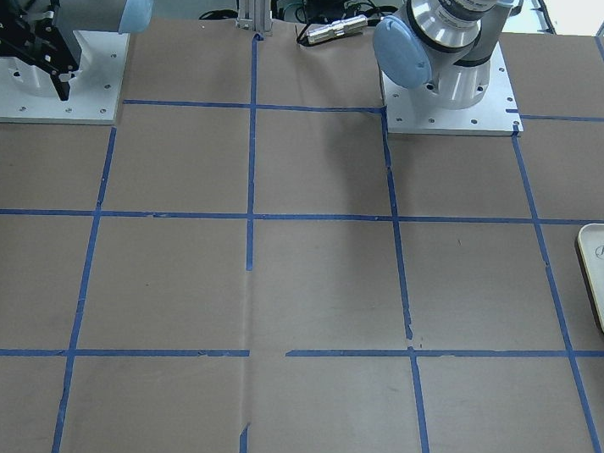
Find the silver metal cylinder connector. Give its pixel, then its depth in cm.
(352, 25), 119.4 cm
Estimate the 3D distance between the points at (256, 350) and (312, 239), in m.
0.208
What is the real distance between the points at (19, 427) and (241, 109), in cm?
64.4
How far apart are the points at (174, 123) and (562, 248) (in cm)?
69.8
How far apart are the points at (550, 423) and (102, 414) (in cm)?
61.8
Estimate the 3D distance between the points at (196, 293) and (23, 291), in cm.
25.7
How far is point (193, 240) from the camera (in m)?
0.943
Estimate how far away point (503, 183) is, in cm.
103.6
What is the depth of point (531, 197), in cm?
102.3
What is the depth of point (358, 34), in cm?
118.5
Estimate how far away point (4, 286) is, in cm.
88.5
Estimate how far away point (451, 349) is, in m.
0.870
